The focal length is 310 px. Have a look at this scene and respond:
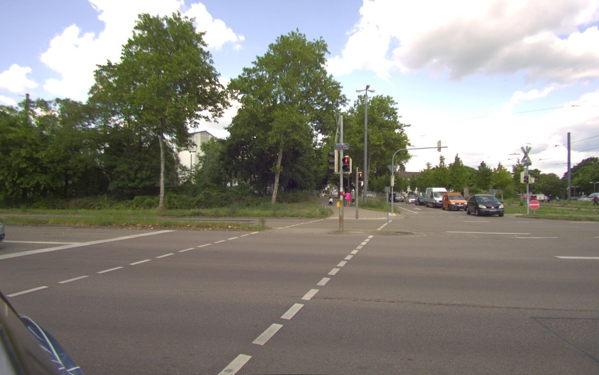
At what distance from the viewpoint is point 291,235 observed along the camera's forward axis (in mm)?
10701

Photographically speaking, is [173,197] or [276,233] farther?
[173,197]

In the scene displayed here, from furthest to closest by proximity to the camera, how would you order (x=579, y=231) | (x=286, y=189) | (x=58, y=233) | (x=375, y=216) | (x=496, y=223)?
(x=286, y=189) > (x=375, y=216) > (x=496, y=223) > (x=579, y=231) > (x=58, y=233)

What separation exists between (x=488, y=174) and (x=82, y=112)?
58234 mm

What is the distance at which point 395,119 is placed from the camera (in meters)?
36.1

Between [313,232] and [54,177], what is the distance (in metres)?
26.5

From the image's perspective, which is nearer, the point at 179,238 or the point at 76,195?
the point at 179,238

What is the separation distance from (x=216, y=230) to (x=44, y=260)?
561 cm

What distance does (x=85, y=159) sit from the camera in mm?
23797

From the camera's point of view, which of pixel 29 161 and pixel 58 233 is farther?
pixel 29 161

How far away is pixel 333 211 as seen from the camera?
1023 inches

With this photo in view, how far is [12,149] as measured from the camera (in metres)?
24.5

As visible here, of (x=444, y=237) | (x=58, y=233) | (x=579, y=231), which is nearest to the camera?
(x=444, y=237)

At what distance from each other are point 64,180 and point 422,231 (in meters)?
34.0

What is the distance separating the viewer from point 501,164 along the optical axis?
4913 cm

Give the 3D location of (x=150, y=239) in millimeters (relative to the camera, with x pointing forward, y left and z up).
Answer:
(9758, 4530, -1612)

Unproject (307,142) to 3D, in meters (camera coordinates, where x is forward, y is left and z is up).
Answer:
(25.11, -1.04, 3.49)

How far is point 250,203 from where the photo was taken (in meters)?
28.9

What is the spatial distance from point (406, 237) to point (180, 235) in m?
7.64

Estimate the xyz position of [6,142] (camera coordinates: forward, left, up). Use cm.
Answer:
(2541, 2353, 348)

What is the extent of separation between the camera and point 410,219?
816 inches

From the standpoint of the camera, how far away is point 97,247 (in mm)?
8384

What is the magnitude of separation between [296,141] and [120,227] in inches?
576
